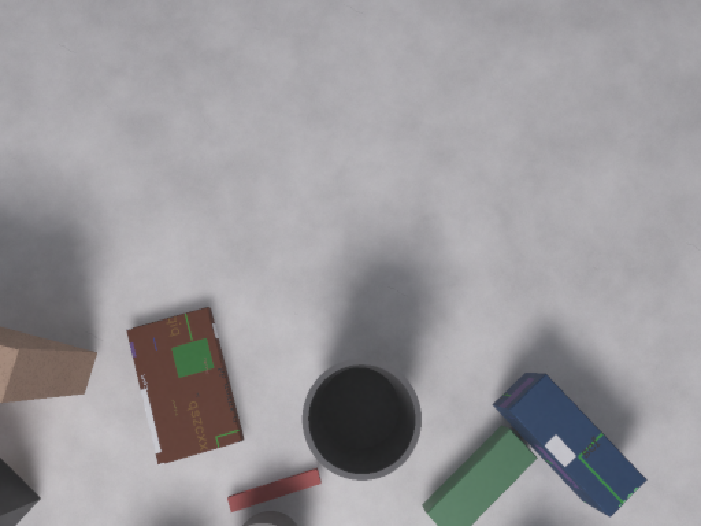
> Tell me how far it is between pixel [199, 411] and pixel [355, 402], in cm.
11.2 cm
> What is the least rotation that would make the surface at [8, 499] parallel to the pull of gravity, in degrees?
0°
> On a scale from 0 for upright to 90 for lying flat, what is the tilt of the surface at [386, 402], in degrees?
90°
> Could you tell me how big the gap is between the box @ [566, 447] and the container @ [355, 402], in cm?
6.3 cm
